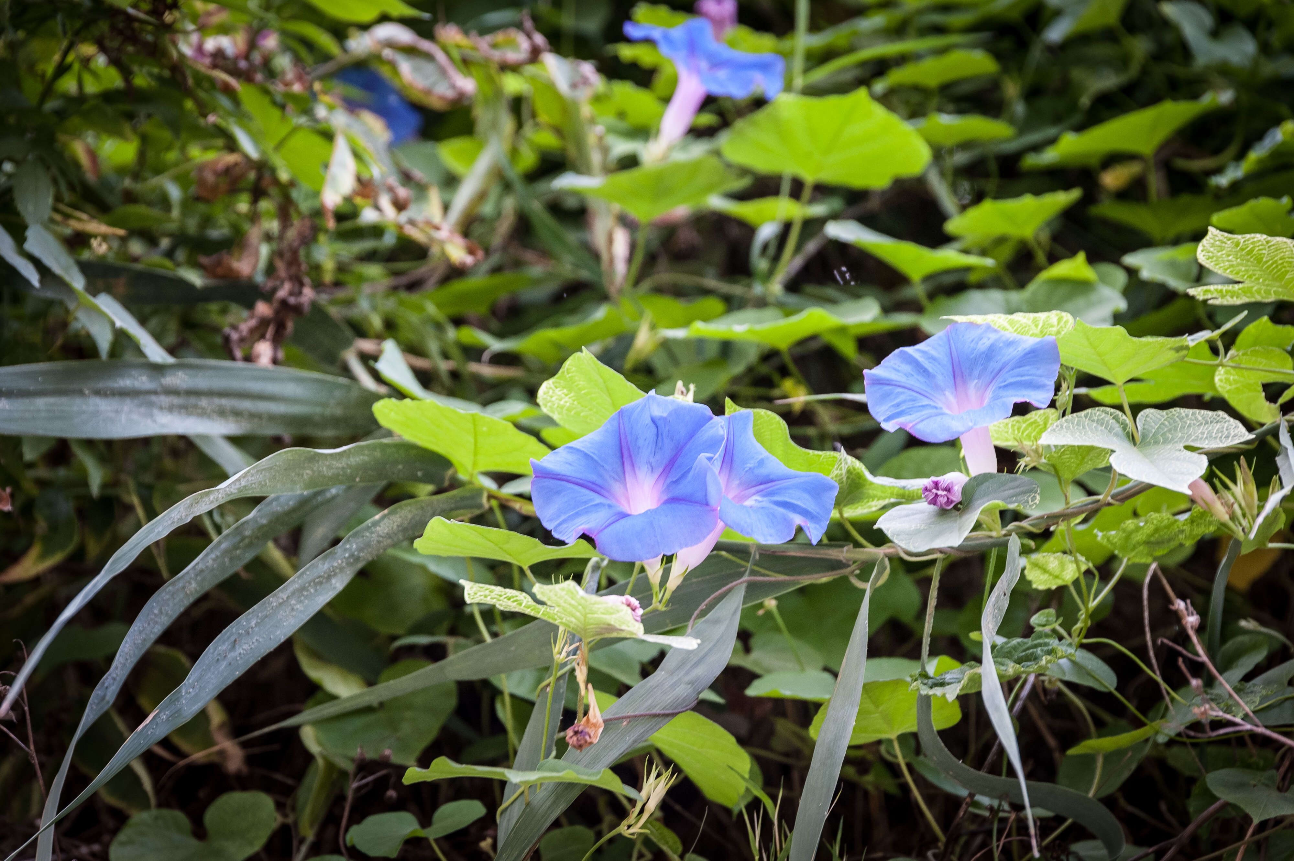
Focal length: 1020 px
From where the picture was taken, the arching grass leaf at (1012, 789) is about 32.2 cm away.
In camera coordinates, the long grass blade at (835, 735) has a depth of 31.3 cm.
